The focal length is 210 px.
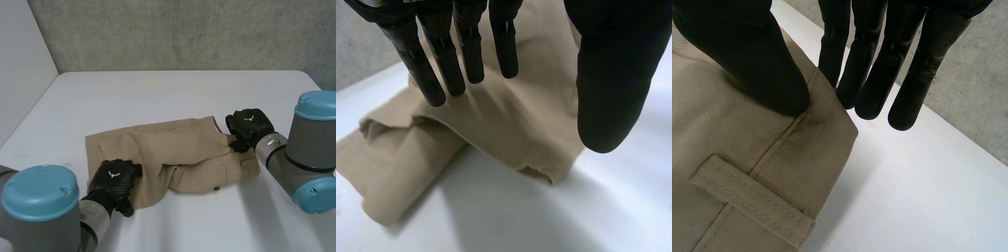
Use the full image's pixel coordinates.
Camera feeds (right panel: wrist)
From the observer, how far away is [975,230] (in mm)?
383

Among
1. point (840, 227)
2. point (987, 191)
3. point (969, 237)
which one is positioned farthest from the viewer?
point (987, 191)

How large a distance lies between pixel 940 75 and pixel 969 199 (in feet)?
1.085

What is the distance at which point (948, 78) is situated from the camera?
568 mm

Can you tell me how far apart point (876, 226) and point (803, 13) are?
72.5 cm

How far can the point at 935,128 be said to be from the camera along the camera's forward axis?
0.547m

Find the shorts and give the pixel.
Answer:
[735, 147]

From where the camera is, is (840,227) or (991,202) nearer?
(840,227)

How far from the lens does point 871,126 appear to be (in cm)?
44.7

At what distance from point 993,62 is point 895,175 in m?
0.394

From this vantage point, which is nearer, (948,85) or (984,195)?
(984,195)

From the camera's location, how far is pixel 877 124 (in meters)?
0.461

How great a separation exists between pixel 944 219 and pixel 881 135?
19.4cm

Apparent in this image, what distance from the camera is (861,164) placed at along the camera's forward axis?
37.4 cm

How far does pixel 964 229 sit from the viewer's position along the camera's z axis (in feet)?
1.226

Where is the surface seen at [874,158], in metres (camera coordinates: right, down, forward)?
(0.069, 0.065, 0.395)

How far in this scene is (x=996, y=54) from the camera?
503 millimetres

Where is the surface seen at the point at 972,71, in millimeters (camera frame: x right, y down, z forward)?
(352, -139, 536)
